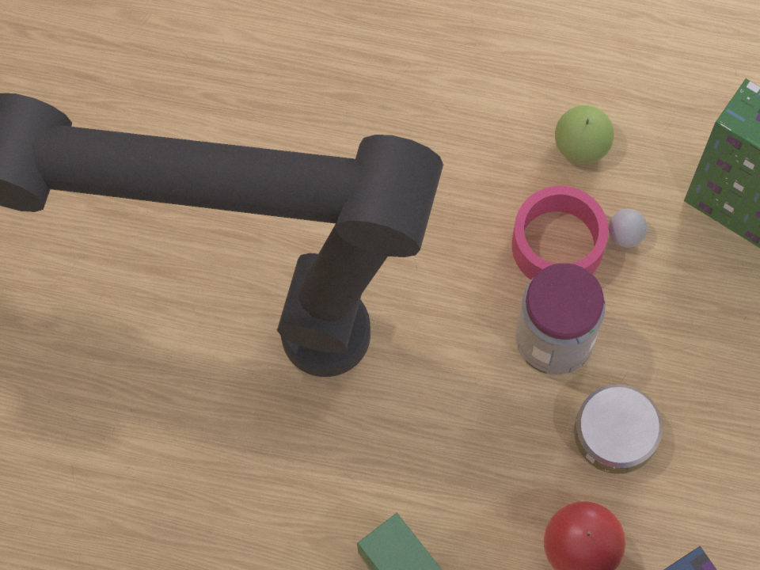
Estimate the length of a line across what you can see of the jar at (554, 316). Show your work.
Actual size ≈ 7.7 cm
Edges: (521, 306), (597, 331)
Apparent size = √((597 − 521)² + (331 − 306)²) = 80 px
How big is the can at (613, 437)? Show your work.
Actual size ≈ 8.8 cm
Edges: (598, 469), (637, 389)
Apparent size = √((637 − 598)² + (469 − 389)²) = 89 px
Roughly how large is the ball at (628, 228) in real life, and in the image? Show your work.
Actual size ≈ 3.9 cm
Edges: (628, 209), (628, 247)
Apparent size = 247 − 209 = 38 px
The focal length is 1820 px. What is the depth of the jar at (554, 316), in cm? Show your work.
Depth = focal length × actual size ÷ apparent size = 1820 × 7.7 ÷ 80 = 175.2 cm
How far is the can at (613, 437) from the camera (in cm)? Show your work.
Depth = focal length × actual size ÷ apparent size = 1820 × 8.8 ÷ 89 = 180.0 cm
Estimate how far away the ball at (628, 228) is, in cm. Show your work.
Depth = focal length × actual size ÷ apparent size = 1820 × 3.9 ÷ 38 = 186.8 cm
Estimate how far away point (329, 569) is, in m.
1.780
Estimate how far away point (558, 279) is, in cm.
174.1
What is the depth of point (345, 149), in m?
1.926
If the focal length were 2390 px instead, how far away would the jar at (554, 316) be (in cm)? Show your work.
Depth = focal length × actual size ÷ apparent size = 2390 × 7.7 ÷ 80 = 230.0 cm
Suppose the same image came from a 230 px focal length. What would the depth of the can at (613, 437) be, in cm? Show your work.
Depth = focal length × actual size ÷ apparent size = 230 × 8.8 ÷ 89 = 22.7 cm
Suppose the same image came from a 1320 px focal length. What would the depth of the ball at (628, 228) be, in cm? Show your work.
Depth = focal length × actual size ÷ apparent size = 1320 × 3.9 ÷ 38 = 135.5 cm
